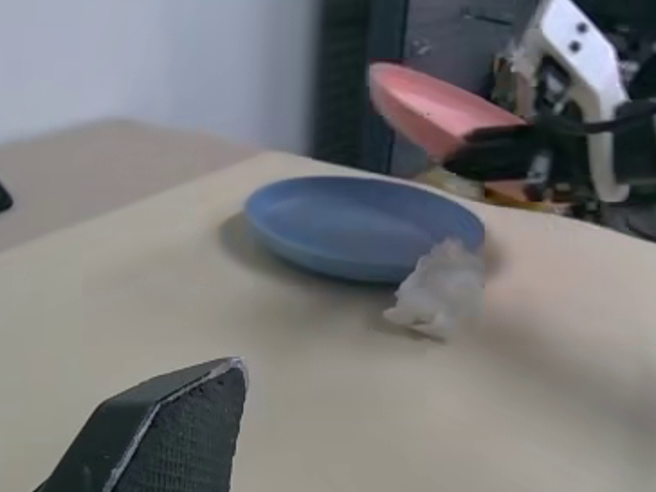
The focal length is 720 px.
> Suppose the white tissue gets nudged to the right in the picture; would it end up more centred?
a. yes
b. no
b
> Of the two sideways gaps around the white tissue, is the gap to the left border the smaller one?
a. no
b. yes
a
